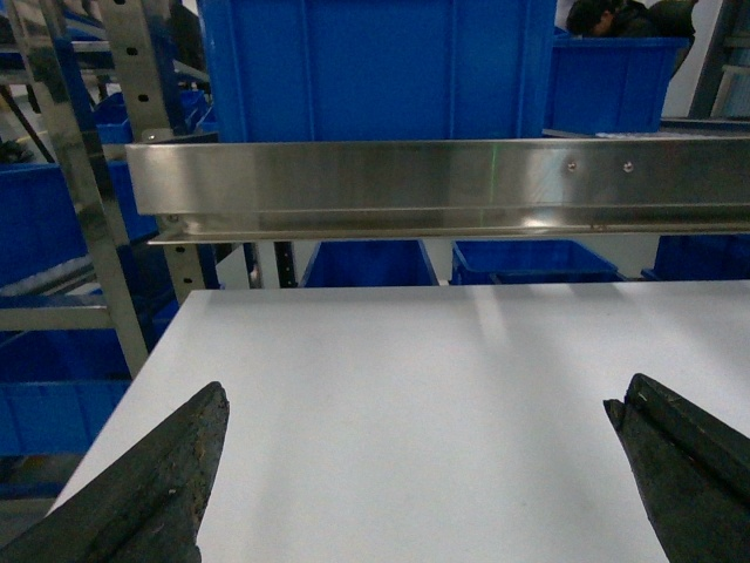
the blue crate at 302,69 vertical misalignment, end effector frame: 1.1 inches up
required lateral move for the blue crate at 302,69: left
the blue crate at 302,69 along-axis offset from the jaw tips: 16.1 inches
